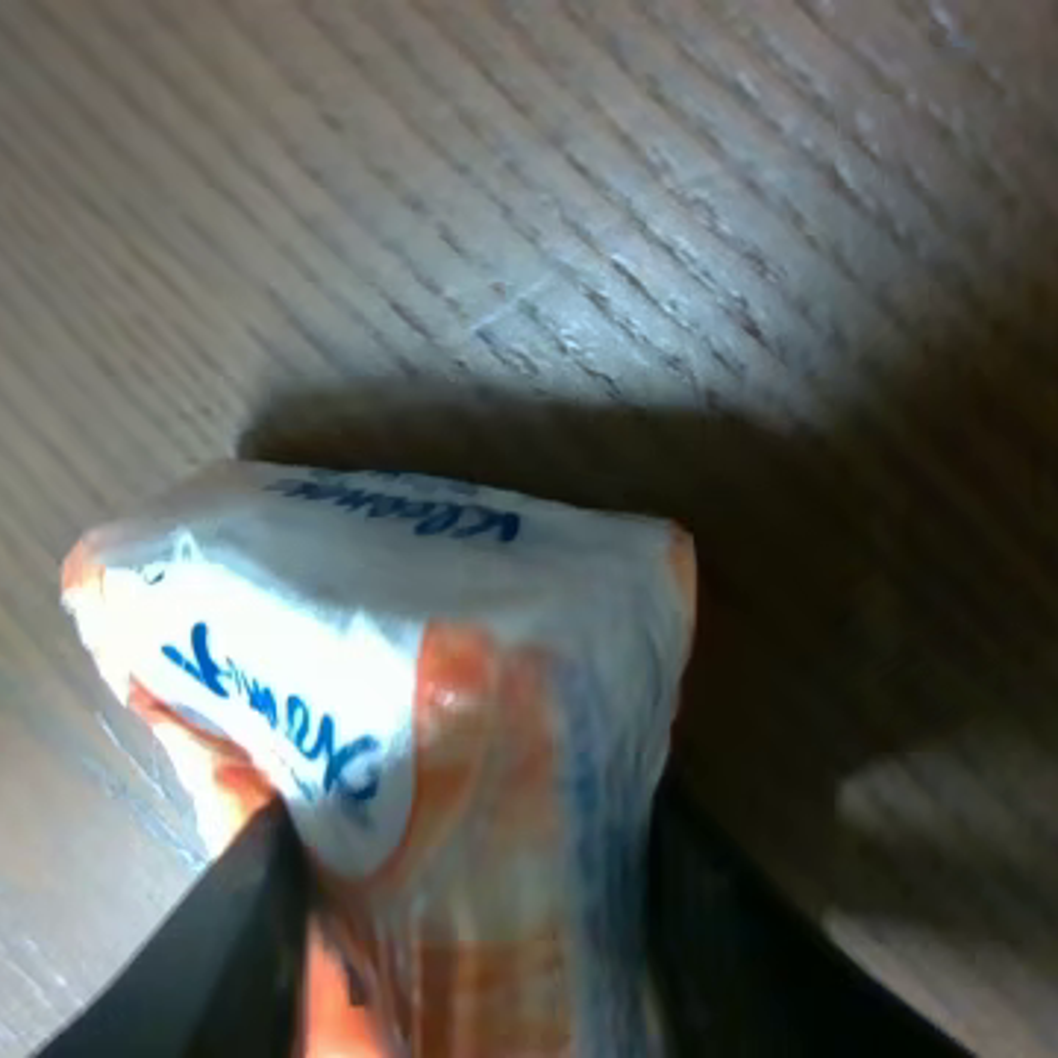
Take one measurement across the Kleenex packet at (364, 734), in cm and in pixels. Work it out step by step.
Physical size ≈ 4.4 cm
Edges: (341, 983), (390, 474)
Size in pixels = √((390 − 341)² + (983 − 474)²) = 511 px
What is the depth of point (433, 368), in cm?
8.7
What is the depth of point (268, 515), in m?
0.085
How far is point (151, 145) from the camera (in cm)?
9.2
